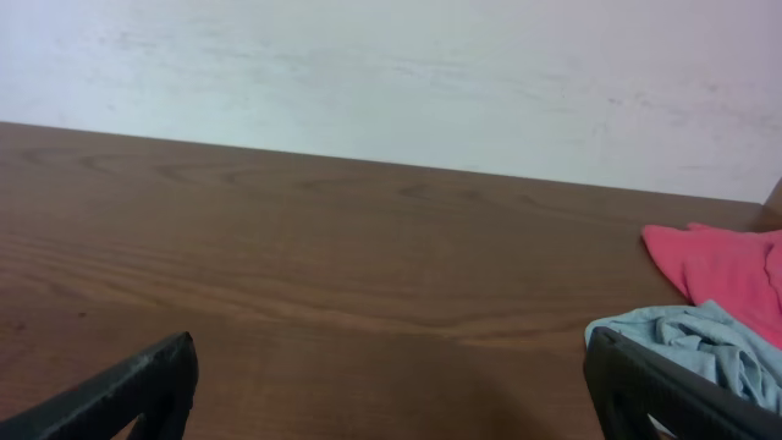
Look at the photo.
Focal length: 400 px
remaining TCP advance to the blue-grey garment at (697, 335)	0.163 m
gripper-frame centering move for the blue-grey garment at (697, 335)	Right 0.233 m, down 0.132 m
